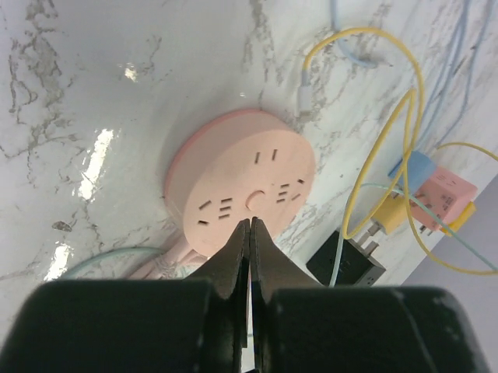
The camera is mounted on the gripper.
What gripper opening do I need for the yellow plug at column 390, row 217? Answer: 1.7 in
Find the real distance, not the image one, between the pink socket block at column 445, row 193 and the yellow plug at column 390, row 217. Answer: 3.0 in
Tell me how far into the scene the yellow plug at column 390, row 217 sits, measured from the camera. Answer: 14.9 in
